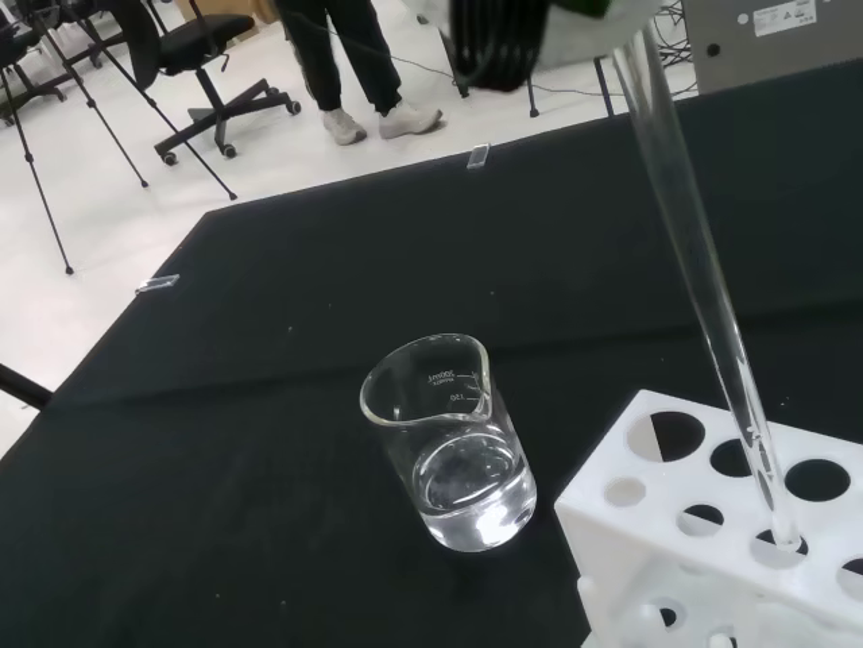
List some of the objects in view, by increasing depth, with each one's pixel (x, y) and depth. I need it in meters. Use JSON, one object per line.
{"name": "white test tube rack", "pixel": [666, 555], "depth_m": 0.297}
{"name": "glass beaker", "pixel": [434, 405], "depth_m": 0.454}
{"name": "black tripod", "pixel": [14, 384], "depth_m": 0.740}
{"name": "gray metal box", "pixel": [734, 42], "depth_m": 2.093}
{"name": "black office chair", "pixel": [190, 46], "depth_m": 3.586}
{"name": "black office chair", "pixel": [20, 41], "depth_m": 5.486}

